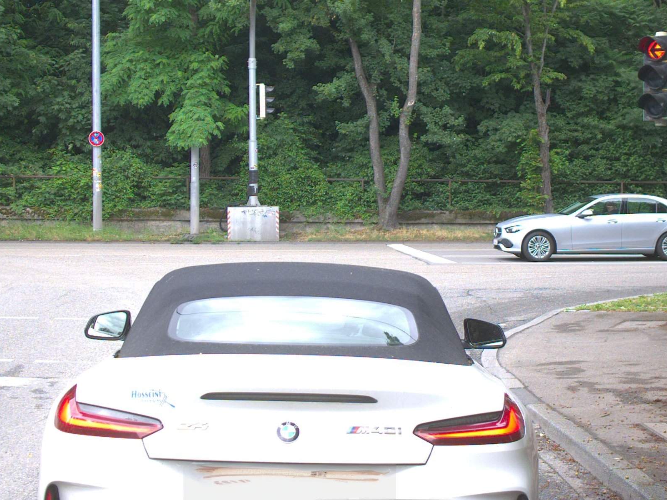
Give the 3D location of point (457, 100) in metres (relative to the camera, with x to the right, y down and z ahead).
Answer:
(3.63, -4.36, 41.76)

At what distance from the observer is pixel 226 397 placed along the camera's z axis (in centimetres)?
489

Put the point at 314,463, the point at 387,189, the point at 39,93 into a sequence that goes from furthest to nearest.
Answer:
the point at 39,93 → the point at 387,189 → the point at 314,463

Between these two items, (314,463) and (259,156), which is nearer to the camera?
(314,463)

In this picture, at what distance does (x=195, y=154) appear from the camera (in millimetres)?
42501

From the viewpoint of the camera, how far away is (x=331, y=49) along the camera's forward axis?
40.2m

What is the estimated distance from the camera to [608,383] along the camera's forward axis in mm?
12236

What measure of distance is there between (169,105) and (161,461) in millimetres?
39433

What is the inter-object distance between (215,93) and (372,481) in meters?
35.9

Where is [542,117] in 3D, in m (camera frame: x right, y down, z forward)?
(5.97, -3.76, 40.80)

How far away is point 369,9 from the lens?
1535 inches

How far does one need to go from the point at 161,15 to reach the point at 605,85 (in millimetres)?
12910

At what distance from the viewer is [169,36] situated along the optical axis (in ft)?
135

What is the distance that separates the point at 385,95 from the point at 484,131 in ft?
17.2

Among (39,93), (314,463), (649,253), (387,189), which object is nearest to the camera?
(314,463)

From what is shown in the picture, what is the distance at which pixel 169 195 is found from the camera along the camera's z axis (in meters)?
41.0

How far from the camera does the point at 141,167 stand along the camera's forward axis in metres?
40.9

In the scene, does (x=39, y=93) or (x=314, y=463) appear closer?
(x=314, y=463)

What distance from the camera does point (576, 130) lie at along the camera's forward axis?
41.3 m

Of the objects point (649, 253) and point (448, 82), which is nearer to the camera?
point (649, 253)

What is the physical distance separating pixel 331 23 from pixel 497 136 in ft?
22.4

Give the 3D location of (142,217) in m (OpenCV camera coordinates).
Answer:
(-5.44, -0.92, 40.62)

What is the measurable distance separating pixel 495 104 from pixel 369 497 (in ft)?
124
